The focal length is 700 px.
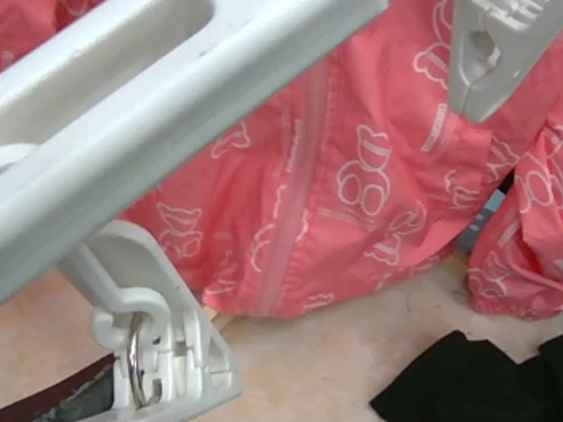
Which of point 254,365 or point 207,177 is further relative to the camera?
point 254,365

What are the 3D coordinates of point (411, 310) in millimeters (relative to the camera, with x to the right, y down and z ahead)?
(113, 86, 589)

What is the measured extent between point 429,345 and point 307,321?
10.4cm

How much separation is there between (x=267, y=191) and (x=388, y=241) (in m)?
0.105

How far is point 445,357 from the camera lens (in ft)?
1.696

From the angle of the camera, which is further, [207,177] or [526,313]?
[526,313]

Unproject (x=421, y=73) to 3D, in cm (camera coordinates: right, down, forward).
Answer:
(8.4, -8.3, 41.5)

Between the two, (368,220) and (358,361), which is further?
(358,361)

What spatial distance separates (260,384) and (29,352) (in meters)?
0.177

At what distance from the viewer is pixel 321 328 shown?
575mm

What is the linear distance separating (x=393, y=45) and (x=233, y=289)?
0.718ft

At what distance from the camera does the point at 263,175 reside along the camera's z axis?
48.3cm

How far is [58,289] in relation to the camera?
0.589 m

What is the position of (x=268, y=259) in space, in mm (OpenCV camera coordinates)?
(-8, 34, 494)

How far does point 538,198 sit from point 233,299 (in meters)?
0.233

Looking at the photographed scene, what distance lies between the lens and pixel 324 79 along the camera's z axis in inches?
16.37

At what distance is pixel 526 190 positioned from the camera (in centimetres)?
45.4

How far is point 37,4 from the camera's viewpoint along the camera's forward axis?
0.419m

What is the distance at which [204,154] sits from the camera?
0.448 meters

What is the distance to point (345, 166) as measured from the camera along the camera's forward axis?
0.451 m

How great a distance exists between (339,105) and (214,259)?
17.7cm
